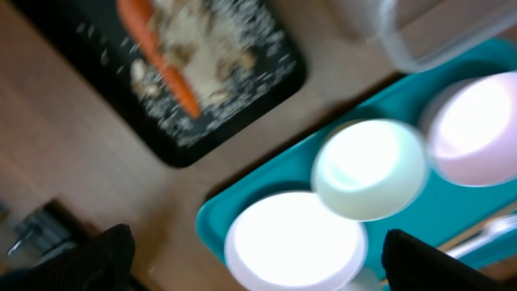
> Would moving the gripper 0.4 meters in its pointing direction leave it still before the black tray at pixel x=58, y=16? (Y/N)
N
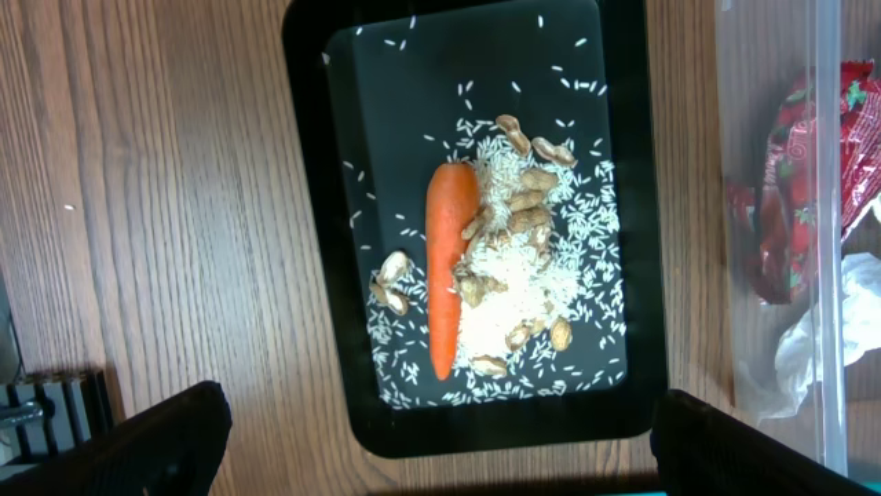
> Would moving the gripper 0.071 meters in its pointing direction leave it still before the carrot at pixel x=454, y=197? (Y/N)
Y
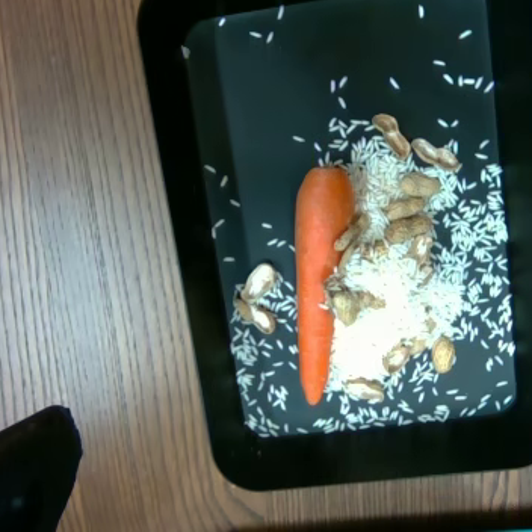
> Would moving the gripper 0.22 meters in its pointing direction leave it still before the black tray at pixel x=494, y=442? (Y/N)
N
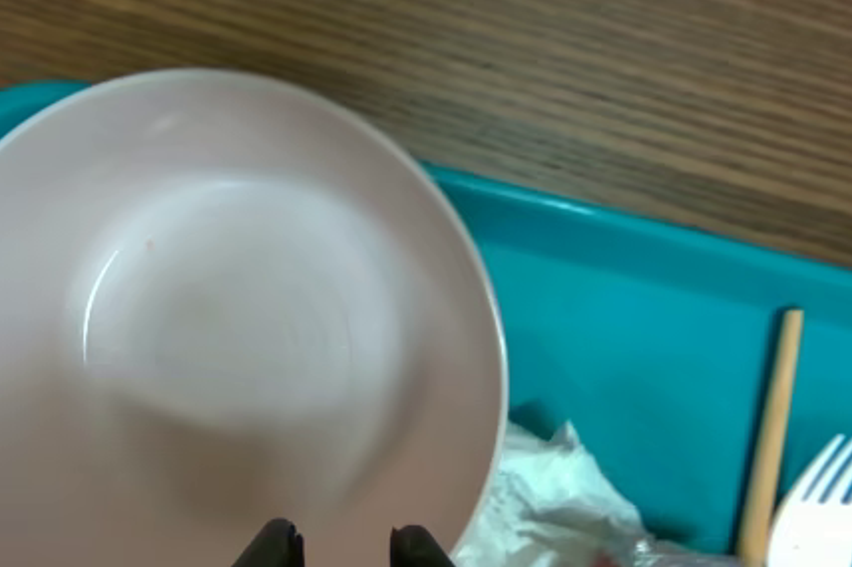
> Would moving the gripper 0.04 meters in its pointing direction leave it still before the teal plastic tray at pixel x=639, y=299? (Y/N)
Y
